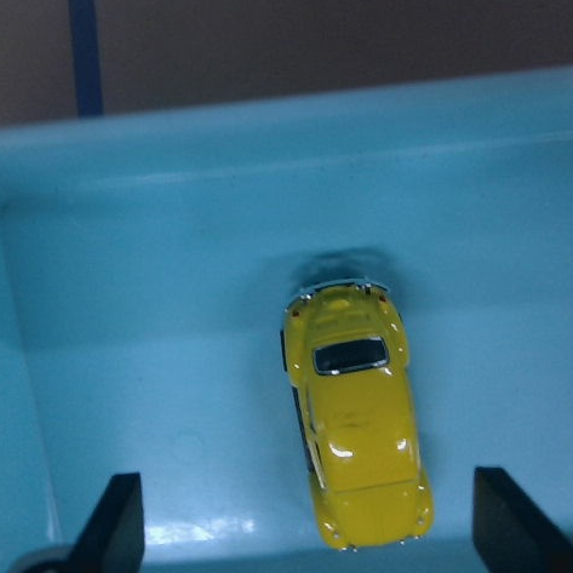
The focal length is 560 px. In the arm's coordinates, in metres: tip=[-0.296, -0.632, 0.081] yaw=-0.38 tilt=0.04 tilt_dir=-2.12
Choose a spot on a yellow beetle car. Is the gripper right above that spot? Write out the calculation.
Yellow beetle car: at (355, 413)
Spot straight below the gripper: (296, 423)
Gap right in the picture ≈ 0.021 m
Gap up in the picture ≈ 0.006 m
Picture right, in the arm's axes = (cos(yaw), sin(yaw)) = (cos(-0.38), sin(-0.38)) = (0.929, -0.371)
Picture up, in the arm's axes = (-sin(yaw), cos(yaw)) = (0.371, 0.929)
Move = gap right × picture right + gap up × picture up = 0.021 × (0.929, -0.371) + 0.006 × (0.371, 0.929) = (0.022, -0.002) m
Goal = tip + move = (-0.296, -0.632) + (0.022, -0.002) = (-0.274, -0.634) m
Length of the move = √(0.022² + (-0.002)²) = 0.022 m
Lined up (within 0.02 m)? 0.022 ≥ 0.02, so no
